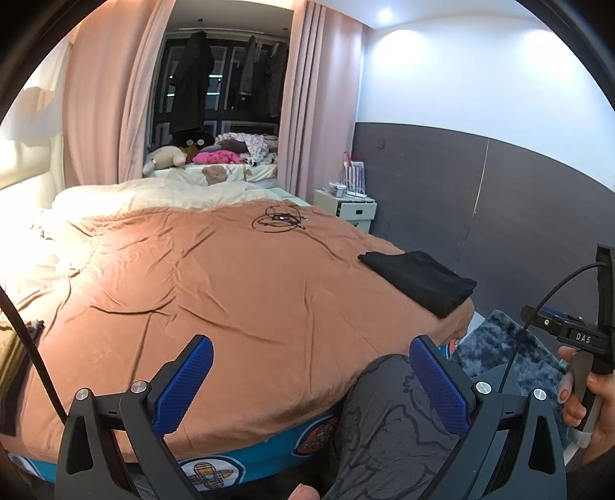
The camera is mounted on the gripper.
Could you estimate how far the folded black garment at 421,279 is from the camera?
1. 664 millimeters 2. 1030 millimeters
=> 1.
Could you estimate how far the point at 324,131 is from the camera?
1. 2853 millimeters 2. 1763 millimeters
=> 2.
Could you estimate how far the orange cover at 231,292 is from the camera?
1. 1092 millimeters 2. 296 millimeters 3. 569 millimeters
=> 3.
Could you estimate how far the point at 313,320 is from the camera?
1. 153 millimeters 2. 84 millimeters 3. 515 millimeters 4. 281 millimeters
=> 3.
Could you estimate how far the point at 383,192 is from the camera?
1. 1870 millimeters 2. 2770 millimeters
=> 1.
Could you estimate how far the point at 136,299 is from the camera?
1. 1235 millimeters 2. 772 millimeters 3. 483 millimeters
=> 3.
